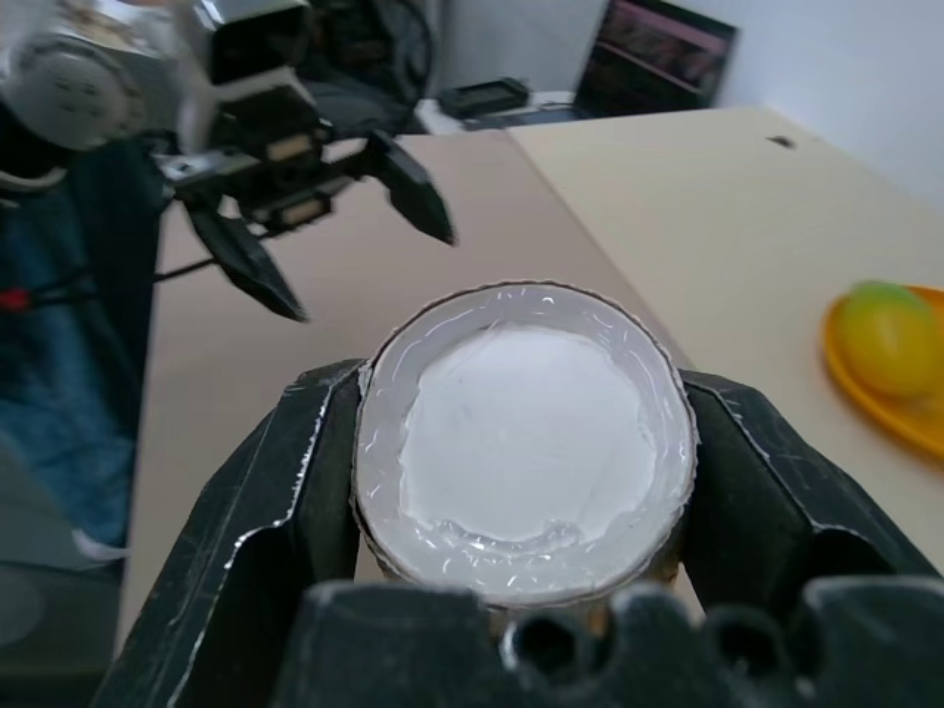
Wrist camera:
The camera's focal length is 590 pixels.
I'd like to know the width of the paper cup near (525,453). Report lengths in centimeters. 4.6
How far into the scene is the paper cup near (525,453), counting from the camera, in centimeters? 8.2
